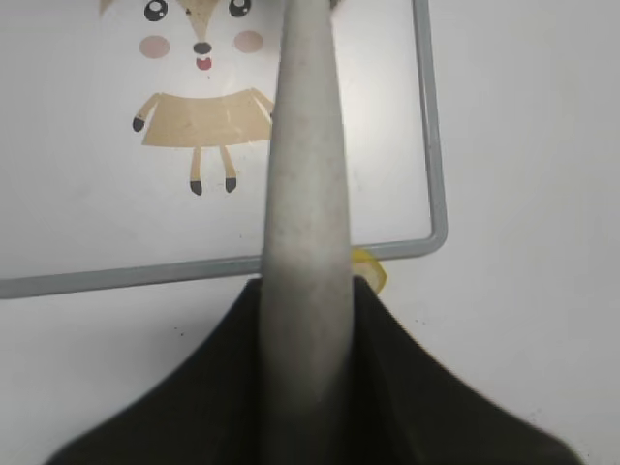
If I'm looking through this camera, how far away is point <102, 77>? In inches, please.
8.8 inches
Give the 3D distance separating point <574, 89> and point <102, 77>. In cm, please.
23.2 centimetres
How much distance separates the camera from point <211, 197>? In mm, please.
227 millimetres
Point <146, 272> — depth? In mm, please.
224 millimetres
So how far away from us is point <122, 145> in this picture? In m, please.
0.224 metres
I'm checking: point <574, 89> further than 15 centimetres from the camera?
yes
